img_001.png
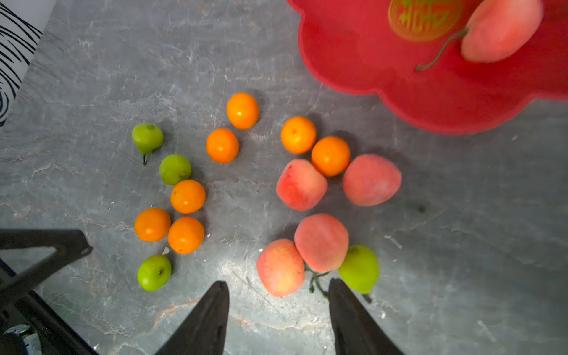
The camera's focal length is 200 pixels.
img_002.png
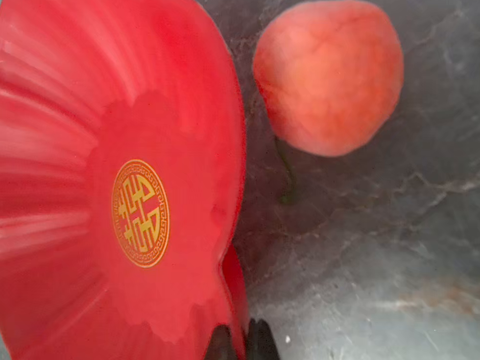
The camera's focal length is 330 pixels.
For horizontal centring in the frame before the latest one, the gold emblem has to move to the left.
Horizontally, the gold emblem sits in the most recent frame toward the left.
